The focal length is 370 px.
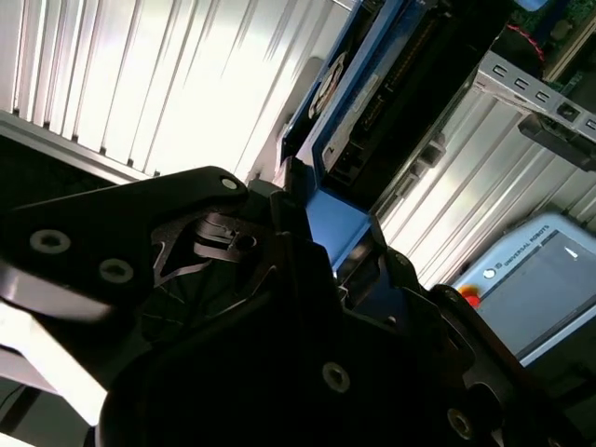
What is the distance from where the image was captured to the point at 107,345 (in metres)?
0.067

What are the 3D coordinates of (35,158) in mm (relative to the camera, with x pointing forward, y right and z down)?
(1402, -1004, -243)

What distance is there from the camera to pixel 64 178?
56.66 inches

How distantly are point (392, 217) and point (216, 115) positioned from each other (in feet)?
0.954

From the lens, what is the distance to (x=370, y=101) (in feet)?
0.414

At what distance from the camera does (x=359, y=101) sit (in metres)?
0.135

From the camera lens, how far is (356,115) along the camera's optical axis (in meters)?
0.132

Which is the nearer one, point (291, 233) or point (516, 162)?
point (291, 233)

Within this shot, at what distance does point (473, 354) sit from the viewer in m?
0.107

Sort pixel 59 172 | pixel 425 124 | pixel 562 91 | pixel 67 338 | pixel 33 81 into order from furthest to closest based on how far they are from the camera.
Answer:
pixel 59 172
pixel 33 81
pixel 562 91
pixel 425 124
pixel 67 338

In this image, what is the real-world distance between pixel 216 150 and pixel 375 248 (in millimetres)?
419

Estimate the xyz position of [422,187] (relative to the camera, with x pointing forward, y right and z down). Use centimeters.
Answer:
(52.8, 18.0, -4.9)

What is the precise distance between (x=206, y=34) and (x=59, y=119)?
0.239 metres

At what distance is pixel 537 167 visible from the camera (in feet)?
1.664

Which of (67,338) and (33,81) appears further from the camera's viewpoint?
(33,81)

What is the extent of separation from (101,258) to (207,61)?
1.455 feet

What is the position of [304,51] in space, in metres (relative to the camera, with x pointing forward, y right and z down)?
(0.446, 0.010, -0.207)

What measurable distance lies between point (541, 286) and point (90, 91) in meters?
0.708

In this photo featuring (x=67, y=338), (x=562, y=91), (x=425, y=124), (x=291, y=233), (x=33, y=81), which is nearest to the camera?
(x=67, y=338)

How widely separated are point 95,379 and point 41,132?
0.566 metres

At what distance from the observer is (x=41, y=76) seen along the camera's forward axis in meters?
0.471

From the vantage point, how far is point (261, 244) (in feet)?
0.376

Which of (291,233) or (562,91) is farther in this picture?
(562,91)
